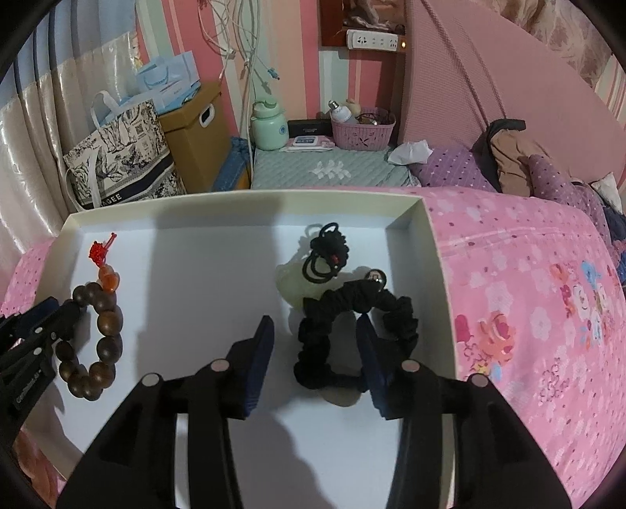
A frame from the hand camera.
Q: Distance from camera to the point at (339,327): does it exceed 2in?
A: Yes
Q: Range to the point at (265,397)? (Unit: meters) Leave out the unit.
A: 0.114
